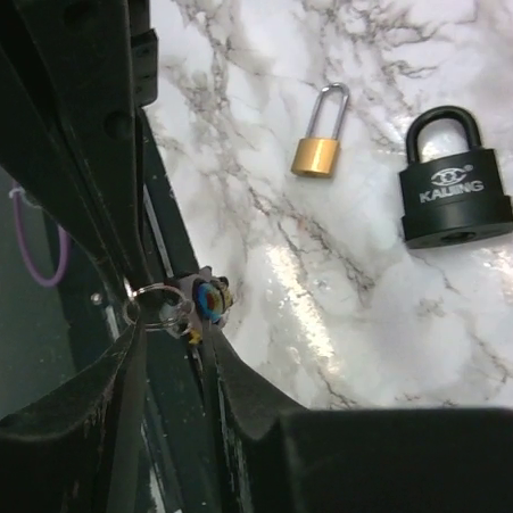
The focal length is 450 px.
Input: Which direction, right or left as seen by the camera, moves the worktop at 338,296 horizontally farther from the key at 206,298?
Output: Right
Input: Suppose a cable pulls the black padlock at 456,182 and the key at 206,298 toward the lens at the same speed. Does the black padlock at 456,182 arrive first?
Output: No
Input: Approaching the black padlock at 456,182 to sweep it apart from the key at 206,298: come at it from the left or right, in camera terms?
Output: Left
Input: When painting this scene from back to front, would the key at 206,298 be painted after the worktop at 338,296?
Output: Yes
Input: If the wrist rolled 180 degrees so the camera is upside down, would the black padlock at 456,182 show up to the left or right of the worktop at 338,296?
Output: Left
